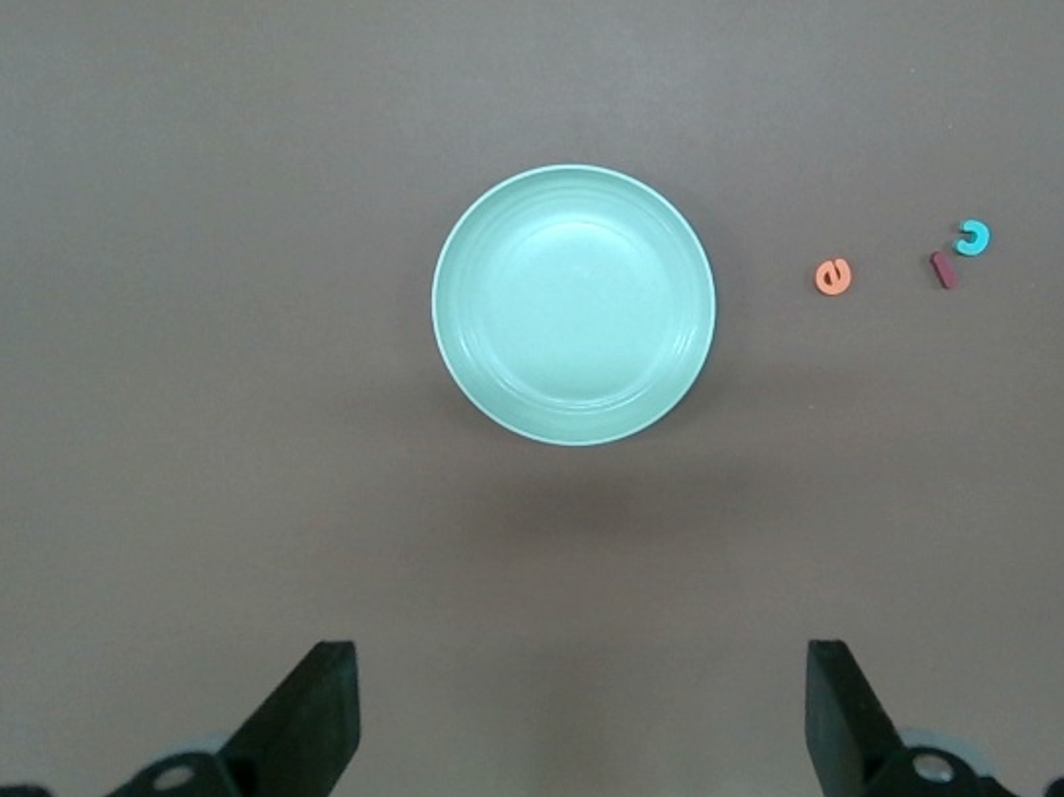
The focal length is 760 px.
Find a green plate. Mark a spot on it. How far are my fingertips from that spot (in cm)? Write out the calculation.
Where the fingertips would meet: pixel (584, 657), depth: about 16.4 cm
Green plate: pixel (572, 303), depth: about 54.9 cm
Forward = object depth - fingertip depth = 54.9 - 16.4 = 38.5 cm
Right of the fingertips: about -3.3 cm
Down from the fingertips: about -11.0 cm
Total distance = sqrt(forward^2 + right^2 + down^2) = sqrt(38.5^2 + (-3.3)^2 + (-11.0)^2) = 40.2 cm
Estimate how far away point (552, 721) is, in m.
0.626
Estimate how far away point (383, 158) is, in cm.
53.2
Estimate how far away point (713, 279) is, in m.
0.554
